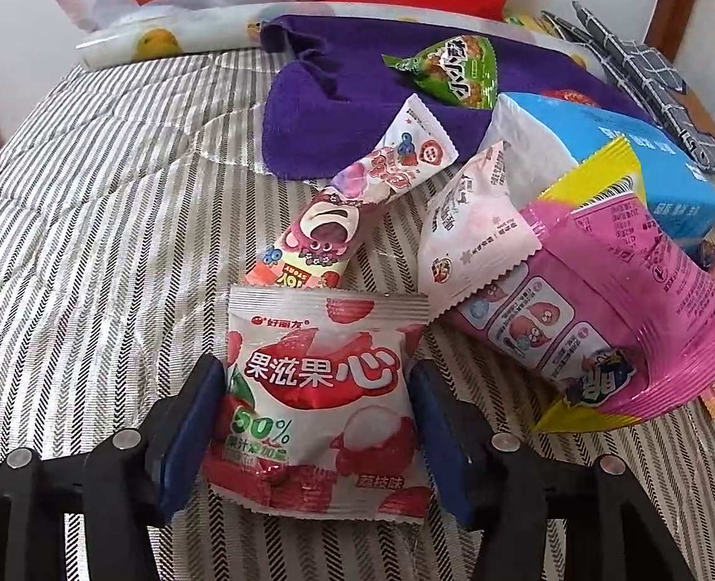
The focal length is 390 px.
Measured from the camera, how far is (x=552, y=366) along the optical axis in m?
0.105

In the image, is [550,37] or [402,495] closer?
[402,495]

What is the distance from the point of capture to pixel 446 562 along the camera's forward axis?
93 mm

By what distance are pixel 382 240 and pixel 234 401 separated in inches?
3.89

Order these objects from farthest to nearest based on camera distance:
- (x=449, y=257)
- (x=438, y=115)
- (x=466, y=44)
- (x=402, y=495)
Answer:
(x=466, y=44) > (x=438, y=115) > (x=449, y=257) > (x=402, y=495)

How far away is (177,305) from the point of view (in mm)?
135

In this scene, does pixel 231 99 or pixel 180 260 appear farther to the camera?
pixel 231 99

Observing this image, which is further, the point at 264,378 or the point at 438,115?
the point at 438,115

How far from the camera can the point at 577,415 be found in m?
0.108

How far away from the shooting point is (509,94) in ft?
0.553

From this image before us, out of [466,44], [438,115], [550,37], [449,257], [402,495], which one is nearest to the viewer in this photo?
[402,495]

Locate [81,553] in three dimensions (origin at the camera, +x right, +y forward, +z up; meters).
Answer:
(-0.079, 0.072, -0.082)

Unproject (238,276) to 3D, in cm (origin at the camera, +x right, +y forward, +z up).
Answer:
(-4.7, 14.8, 0.5)

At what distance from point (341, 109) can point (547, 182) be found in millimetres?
100

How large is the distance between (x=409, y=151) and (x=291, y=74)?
0.259 ft

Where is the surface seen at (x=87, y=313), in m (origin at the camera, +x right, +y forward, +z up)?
(-0.107, 0.127, -0.011)

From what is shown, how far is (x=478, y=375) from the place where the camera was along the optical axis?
0.434 feet

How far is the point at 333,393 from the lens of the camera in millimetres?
98

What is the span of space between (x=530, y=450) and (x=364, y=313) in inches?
2.36

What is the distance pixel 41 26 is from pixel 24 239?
18.10 inches

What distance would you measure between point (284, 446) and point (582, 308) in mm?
91

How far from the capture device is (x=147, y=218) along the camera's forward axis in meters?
0.161

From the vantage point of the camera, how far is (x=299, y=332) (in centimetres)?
10.7
